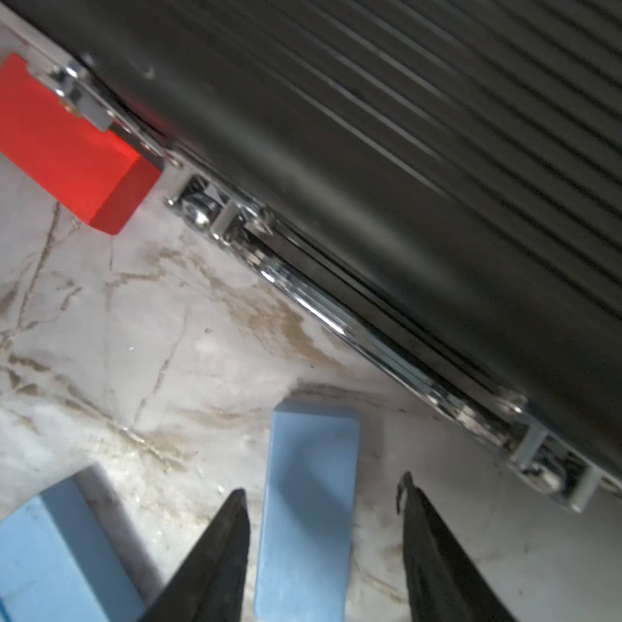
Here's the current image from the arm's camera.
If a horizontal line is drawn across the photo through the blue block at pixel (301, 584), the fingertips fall above it.
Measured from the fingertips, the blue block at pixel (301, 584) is 0.03 metres away.
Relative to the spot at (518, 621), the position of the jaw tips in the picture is higher.
